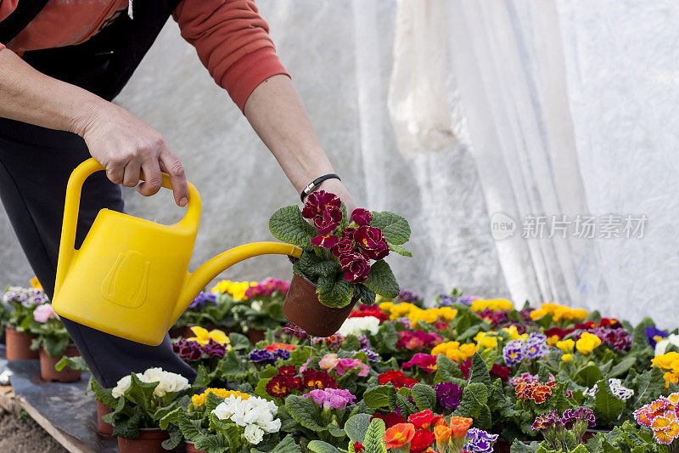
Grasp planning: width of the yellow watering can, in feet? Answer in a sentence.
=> I'd put it at 1.0 feet.
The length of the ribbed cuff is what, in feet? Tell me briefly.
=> Roughly 0.3 feet.
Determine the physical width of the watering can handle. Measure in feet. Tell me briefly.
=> Just about 0.6 feet.
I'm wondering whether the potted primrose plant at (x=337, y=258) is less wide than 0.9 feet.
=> Yes
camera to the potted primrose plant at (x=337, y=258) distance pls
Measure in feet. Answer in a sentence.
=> It's 4.4 feet away.
